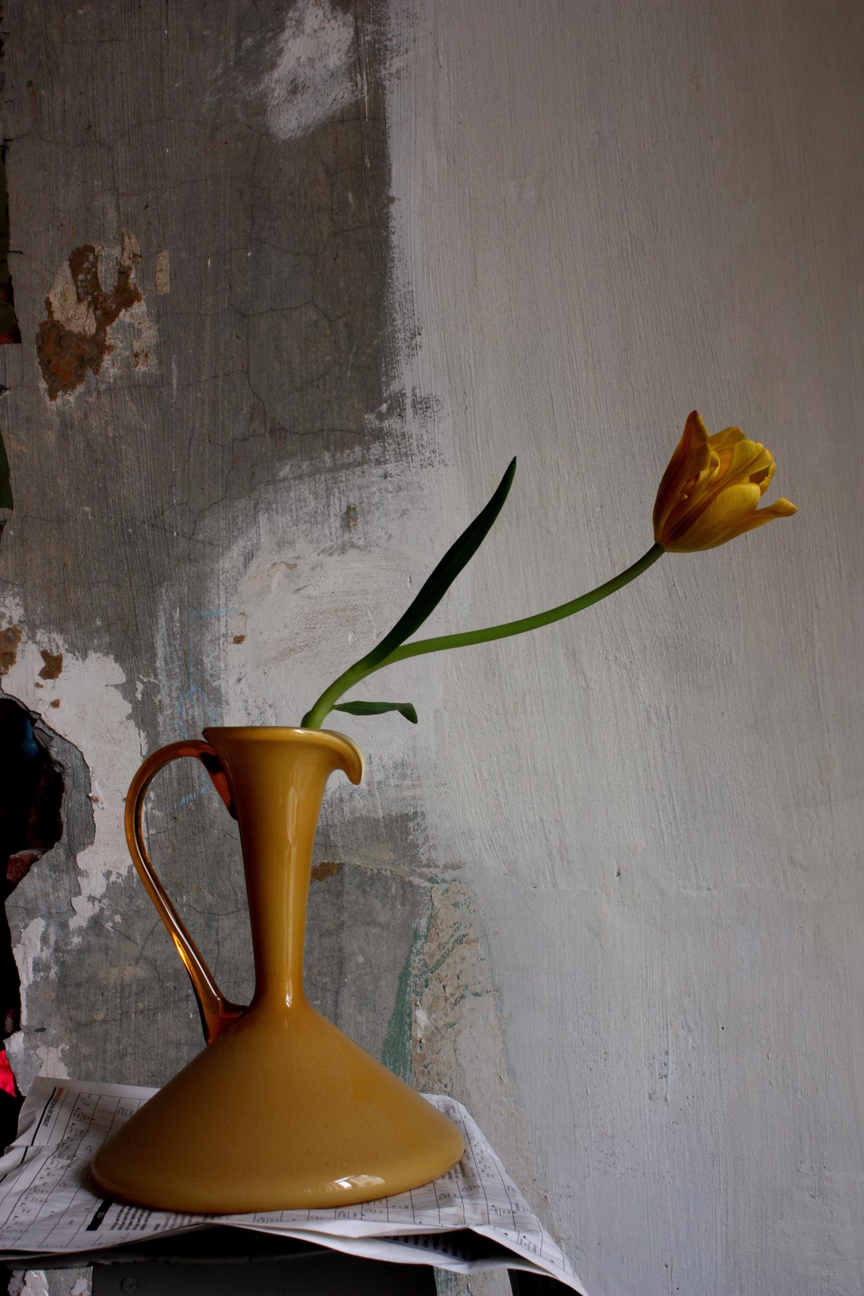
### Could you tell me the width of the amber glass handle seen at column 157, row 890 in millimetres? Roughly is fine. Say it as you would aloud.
sixty-three millimetres

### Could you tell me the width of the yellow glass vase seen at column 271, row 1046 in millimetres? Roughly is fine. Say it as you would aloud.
one hundred sixty-six millimetres

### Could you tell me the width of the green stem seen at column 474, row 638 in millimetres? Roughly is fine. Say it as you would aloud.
eight millimetres

